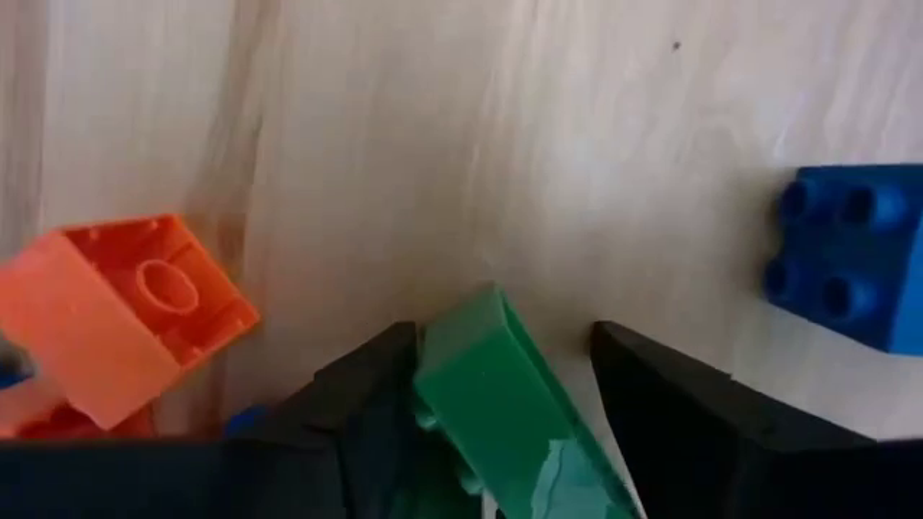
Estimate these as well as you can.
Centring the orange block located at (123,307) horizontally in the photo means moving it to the right.
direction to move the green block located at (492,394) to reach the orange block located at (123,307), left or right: left
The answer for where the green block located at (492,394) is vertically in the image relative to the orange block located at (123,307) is down.
